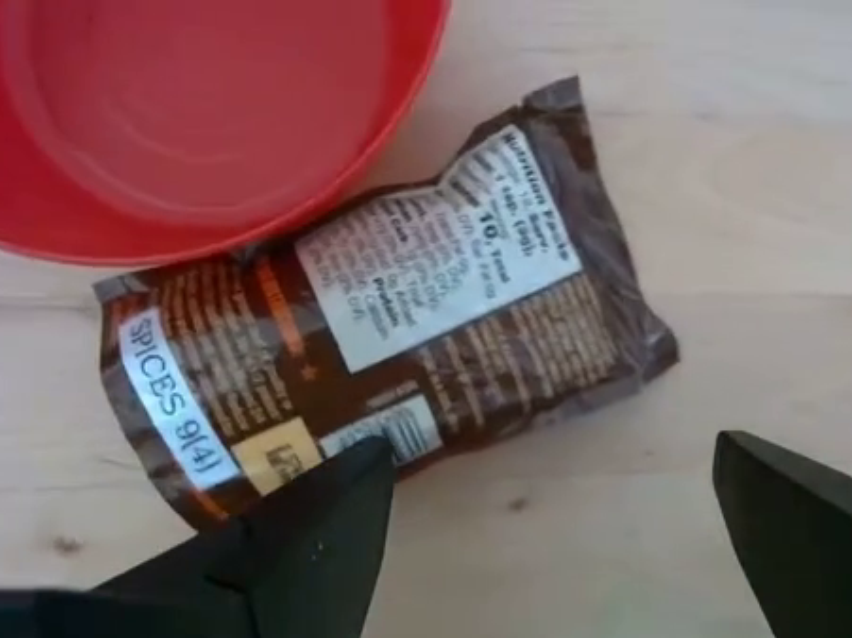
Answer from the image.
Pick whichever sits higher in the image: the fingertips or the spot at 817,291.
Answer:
The spot at 817,291
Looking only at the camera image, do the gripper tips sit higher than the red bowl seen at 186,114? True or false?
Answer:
False
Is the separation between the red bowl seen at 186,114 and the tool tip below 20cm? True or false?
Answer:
True
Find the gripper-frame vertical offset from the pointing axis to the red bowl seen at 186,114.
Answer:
5.8cm up
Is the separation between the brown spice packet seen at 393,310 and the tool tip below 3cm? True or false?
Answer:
False
